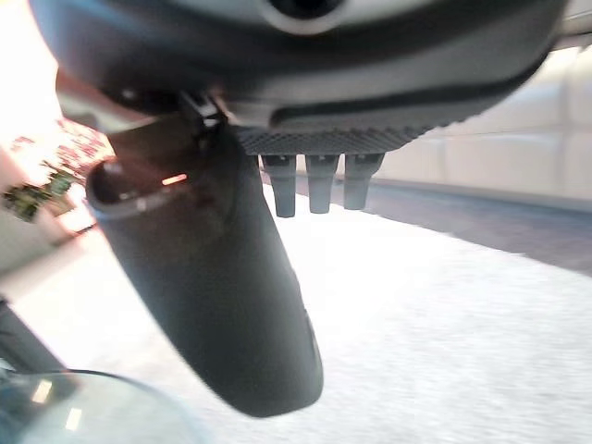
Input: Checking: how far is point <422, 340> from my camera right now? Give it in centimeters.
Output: approximately 49.4 cm
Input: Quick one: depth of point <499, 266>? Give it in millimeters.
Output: approximately 556 mm
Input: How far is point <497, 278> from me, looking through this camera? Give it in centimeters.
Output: approximately 53.4 cm
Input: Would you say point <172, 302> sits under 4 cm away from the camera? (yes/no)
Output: no
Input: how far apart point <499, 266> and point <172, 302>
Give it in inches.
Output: approximately 25.9 in
